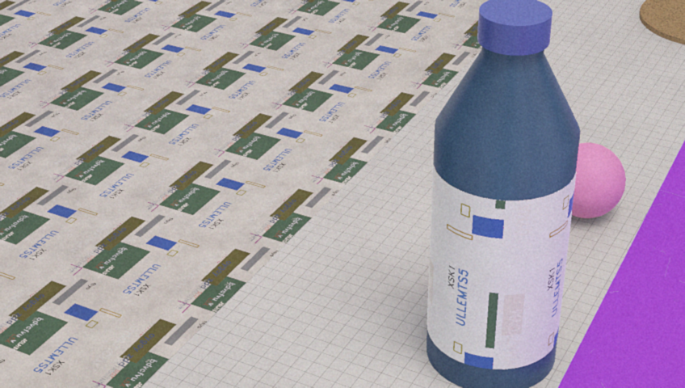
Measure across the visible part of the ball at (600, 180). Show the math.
Actual size ≈ 3.9 cm
Opposite edges: (596, 216), (604, 147)
Apparent size = √((604 − 596)² + (216 − 147)²) = 69 px
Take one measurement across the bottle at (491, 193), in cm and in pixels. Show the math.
Actual size ≈ 6.1 cm
Opposite edges: (432, 191), (572, 197)
Apparent size = √((572 − 432)² + (197 − 191)²) = 140 px
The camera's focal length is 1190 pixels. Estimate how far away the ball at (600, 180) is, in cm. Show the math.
Distance from the camera = focal length × actual size ÷ apparent size = 1190 × 3.9 ÷ 69 = 67.3 cm
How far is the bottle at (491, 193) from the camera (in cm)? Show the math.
Distance from the camera = focal length × actual size ÷ apparent size = 1190 × 6.1 ÷ 140 = 51.9 cm
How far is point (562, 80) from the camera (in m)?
0.830
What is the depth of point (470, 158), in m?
0.495
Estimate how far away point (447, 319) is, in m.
0.547
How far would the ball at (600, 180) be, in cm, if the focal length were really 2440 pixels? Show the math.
Distance from the camera = focal length × actual size ÷ apparent size = 2440 × 3.9 ÷ 69 = 137.9 cm
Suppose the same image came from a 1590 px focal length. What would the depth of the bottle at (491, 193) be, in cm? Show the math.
Distance from the camera = focal length × actual size ÷ apparent size = 1590 × 6.1 ÷ 140 = 69.3 cm
